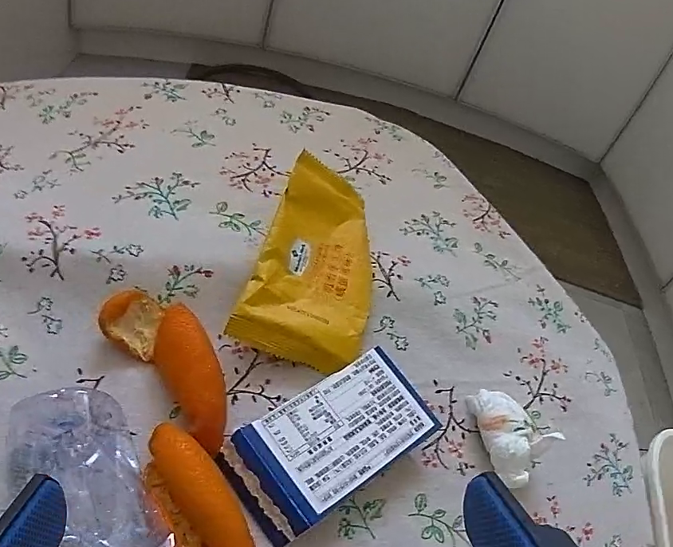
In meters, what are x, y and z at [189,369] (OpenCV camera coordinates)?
(-0.069, 0.045, 0.223)

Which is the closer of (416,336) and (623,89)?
(416,336)

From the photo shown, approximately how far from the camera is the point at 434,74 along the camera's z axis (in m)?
0.93

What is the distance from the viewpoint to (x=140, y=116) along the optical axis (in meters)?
0.35

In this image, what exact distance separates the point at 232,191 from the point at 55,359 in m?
0.16

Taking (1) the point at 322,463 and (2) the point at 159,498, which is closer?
(2) the point at 159,498

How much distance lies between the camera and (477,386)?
294 mm

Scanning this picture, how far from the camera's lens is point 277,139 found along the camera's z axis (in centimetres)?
37.8

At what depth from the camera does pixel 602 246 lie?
965 mm

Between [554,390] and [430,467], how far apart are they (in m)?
0.12

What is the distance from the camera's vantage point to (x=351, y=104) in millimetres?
975

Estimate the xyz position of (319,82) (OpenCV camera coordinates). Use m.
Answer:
(-0.025, -0.398, 0.971)

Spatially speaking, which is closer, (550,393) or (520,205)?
(550,393)

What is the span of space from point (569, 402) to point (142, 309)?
0.28 metres

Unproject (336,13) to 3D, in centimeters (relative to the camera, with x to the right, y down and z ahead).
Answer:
(1.6, -48.8, 83.0)

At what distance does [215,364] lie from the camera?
0.753ft

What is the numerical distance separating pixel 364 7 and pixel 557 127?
49.4 centimetres

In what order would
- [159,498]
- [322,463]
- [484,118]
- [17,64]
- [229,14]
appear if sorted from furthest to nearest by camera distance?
[484,118] > [229,14] > [17,64] > [322,463] > [159,498]

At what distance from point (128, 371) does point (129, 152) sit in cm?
17.1

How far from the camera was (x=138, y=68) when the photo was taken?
891 mm

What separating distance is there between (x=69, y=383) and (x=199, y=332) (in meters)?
0.07

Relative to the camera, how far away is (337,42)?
88.1cm

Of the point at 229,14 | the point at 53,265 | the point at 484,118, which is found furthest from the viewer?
the point at 484,118
